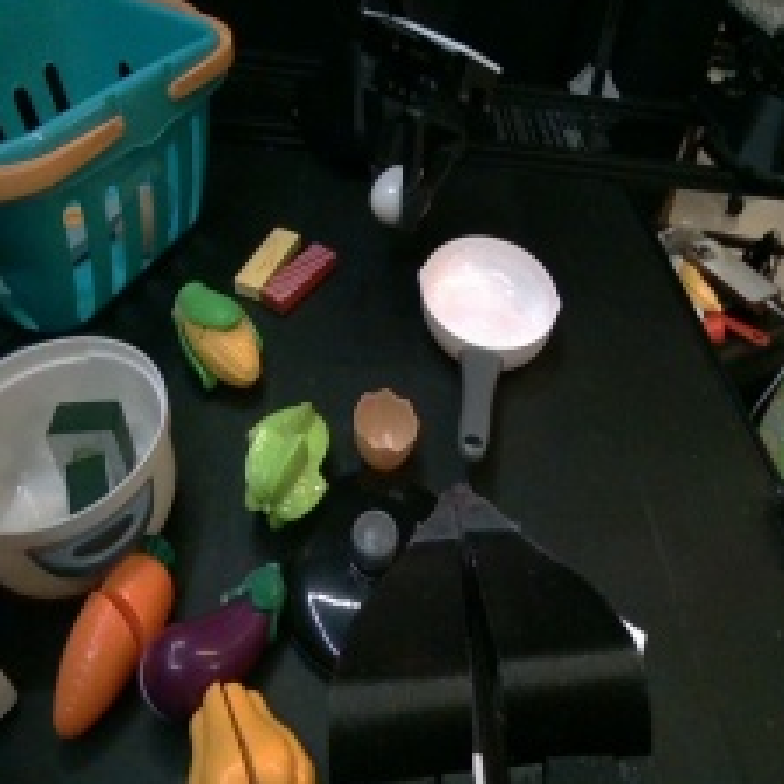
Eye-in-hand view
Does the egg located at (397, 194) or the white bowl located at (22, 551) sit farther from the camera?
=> egg
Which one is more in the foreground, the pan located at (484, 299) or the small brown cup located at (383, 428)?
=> small brown cup
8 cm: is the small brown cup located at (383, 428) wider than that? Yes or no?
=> no
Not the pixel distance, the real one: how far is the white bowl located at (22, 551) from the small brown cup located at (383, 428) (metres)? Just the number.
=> 0.20
